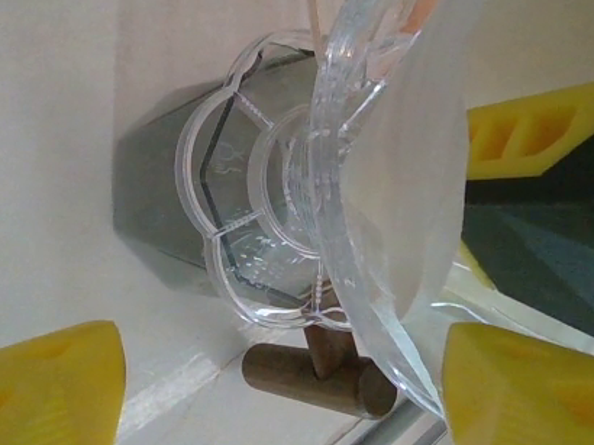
<question>fingertips to the short brown peg @ column 310, row 379, forward component along the approach axis only in mm?</question>
<answer>80 mm</answer>
<question>Determine, in the wrist camera frame, whether the TCP must shift up or down to point straight at the short brown peg @ column 310, row 379.</question>
<answer>down</answer>
<question>Looking at the image, how far left or right of the fingertips is the short brown peg @ column 310, row 379 in mm?</question>
<answer>11 mm to the right</answer>
